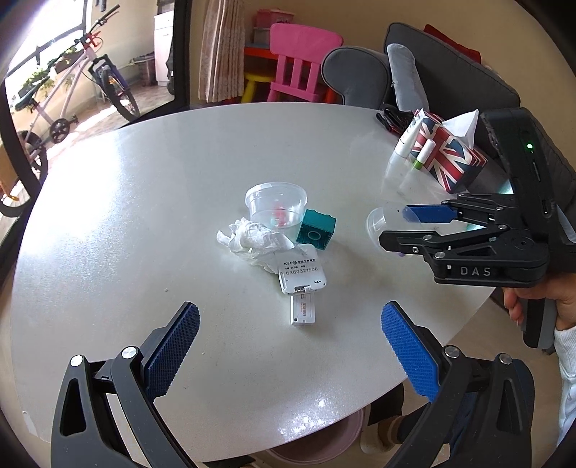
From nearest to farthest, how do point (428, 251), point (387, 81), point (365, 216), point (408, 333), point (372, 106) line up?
point (408, 333) < point (428, 251) < point (365, 216) < point (387, 81) < point (372, 106)

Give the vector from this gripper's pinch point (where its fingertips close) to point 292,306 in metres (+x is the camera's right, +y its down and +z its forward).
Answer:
(0.002, 0.018, 0.052)

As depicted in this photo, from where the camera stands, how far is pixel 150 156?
0.893 ft

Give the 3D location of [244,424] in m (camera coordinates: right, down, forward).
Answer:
(-0.037, 0.141, 0.128)

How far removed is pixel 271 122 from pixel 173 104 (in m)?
1.226

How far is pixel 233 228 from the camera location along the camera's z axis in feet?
0.712

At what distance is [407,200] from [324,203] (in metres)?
0.146

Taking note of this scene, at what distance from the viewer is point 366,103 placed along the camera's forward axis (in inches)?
22.92

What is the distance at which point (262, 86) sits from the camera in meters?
1.143

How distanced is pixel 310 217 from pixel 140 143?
326 millimetres

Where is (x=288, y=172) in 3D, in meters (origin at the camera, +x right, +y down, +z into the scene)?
(-0.004, -0.097, 0.289)

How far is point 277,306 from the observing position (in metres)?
0.189

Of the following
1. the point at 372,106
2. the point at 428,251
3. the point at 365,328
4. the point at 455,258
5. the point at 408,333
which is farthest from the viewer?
the point at 372,106

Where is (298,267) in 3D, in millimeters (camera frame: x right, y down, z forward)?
(6, 20, 193)

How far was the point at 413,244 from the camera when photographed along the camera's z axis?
0.481 ft

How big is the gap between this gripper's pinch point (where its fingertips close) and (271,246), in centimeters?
6.6

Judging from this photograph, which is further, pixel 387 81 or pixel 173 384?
pixel 387 81

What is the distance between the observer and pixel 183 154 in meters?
0.282

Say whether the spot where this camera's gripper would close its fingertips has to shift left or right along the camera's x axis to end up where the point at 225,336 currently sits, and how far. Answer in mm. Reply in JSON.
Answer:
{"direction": "left", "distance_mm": 54}

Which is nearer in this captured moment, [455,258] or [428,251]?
[455,258]

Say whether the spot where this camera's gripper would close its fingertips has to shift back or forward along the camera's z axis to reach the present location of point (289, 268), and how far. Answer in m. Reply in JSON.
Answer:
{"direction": "forward", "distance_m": 0.060}

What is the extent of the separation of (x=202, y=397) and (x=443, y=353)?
168 millimetres

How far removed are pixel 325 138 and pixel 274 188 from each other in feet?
0.770

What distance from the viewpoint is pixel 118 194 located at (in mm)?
226

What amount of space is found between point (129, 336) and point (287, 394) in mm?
147

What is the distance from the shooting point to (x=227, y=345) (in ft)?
0.535

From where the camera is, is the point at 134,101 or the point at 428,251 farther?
the point at 134,101
